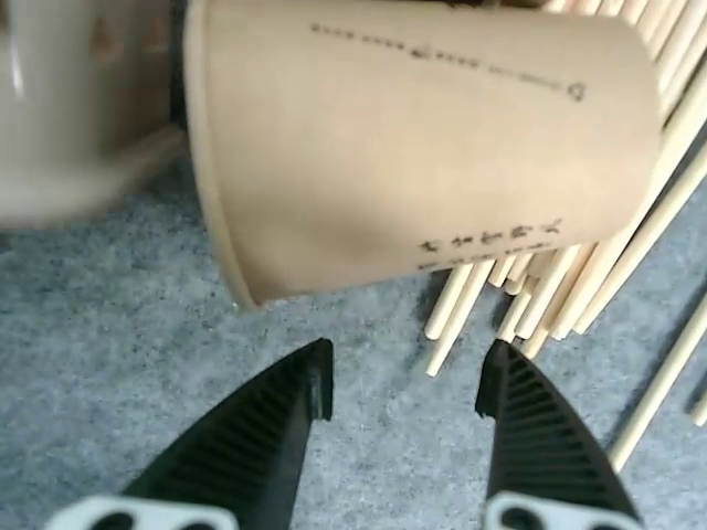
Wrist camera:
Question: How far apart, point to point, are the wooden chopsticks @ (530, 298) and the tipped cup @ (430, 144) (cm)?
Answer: 9.3 cm

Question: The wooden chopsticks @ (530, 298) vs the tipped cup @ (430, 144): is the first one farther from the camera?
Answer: yes

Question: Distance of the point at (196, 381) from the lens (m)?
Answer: 0.175 m

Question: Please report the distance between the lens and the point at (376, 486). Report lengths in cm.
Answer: 18.9 cm

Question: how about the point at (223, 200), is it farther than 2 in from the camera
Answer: yes

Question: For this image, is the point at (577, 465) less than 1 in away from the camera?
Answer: no

